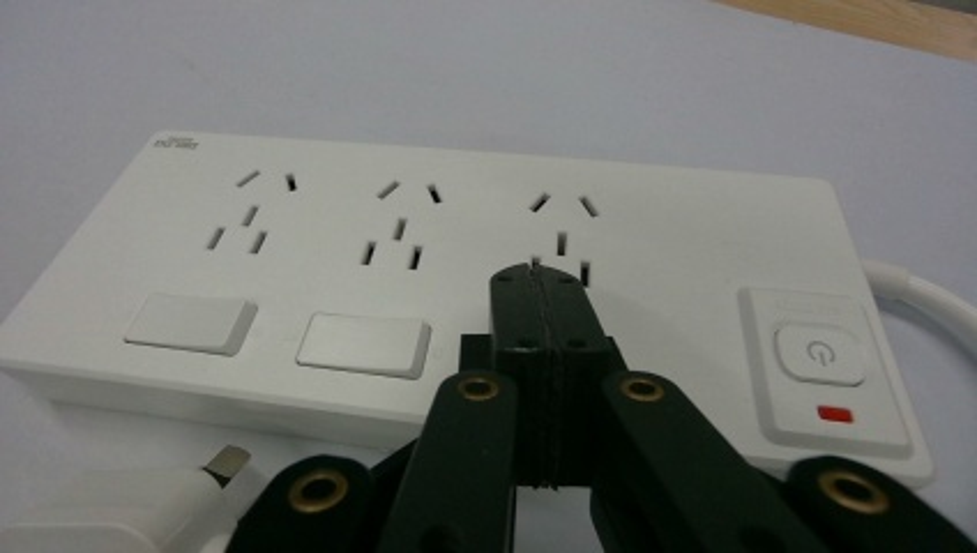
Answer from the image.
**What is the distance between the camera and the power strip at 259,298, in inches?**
4.9 in

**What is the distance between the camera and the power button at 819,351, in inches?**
4.4 in

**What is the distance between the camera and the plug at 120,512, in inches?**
3.3 in

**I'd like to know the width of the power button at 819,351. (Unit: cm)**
1.8 cm

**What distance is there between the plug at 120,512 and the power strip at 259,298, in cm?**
5.4 cm

